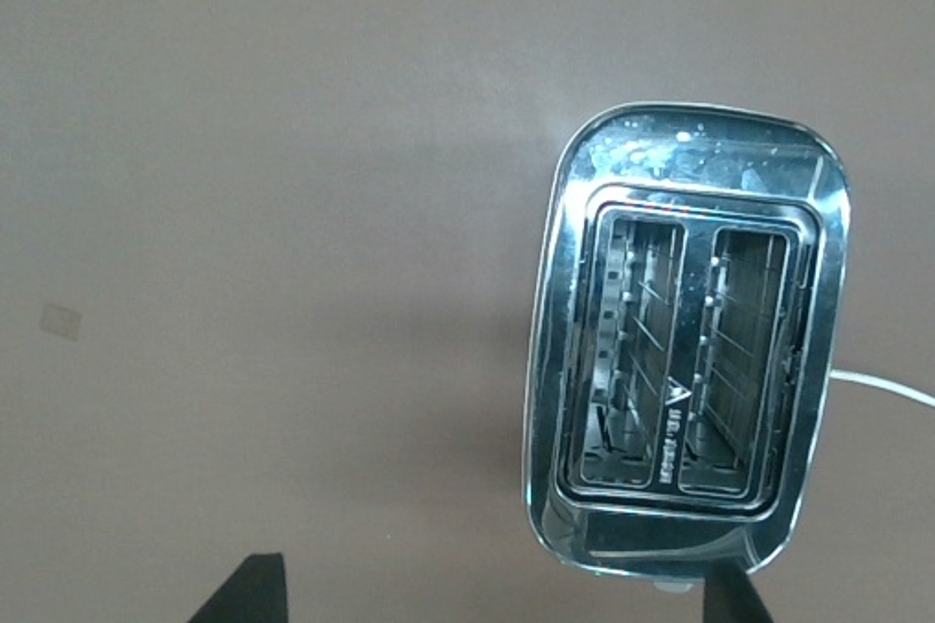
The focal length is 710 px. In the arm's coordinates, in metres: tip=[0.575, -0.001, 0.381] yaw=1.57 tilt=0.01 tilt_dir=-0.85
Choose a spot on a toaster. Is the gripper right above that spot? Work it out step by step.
Toaster: at (691, 342)
Where the gripper would land: (527, 382)
Gap right in the image ≈ 0.084 m
Gap up in the image ≈ 0.020 m
Image right, in the arm's axes = (cos(yaw), sin(yaw)) = (cos(1.57), sin(1.57)) = (0.001, 1.000)
Image up, in the arm's axes = (-sin(yaw), cos(yaw)) = (-1.000, 0.001)
Move = gap right * image right + gap up * image up = 0.084 * (0.001, 1.000) + 0.020 * (-1.000, 0.001) = (-0.020, 0.084) m
Goal = tip + move = (0.575, -0.001) + (-0.020, 0.084) = (0.555, 0.083) m
Distance to move = sqrt((-0.020)^2 + 0.084^2) = 0.086 m
Lined up (within 0.02 m)? 0.086 >= 0.02, so no
